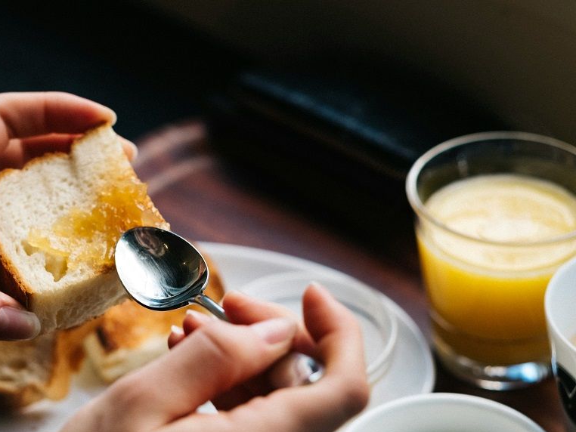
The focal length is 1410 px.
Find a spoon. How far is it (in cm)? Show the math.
Location: (175, 279)
Opposite edges: (119, 239), (318, 378)
Apparent size = sqrt((318 - 119)^2 + (378 - 239)^2) = 243 px
Actual size: about 9.5 cm
Depth = focal length * actual size / apparent size = 1410 * 9.5 / 243 = 55.1 cm
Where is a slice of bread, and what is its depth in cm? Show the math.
Location: (65, 227)
Opposite edges: (32, 311), (107, 124)
Apparent size = sqrt((107 - 32)^2 + (311 - 124)^2) = 201 px
Actual size: about 8.3 cm
Depth = focal length * actual size / apparent size = 1410 * 8.3 / 201 = 58.2 cm
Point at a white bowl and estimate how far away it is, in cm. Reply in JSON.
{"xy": [446, 428], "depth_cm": 57.1}
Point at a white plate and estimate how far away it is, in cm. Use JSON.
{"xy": [85, 384], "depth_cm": 66.8}
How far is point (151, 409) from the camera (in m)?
0.475
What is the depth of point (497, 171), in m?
0.678
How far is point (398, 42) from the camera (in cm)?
80.4
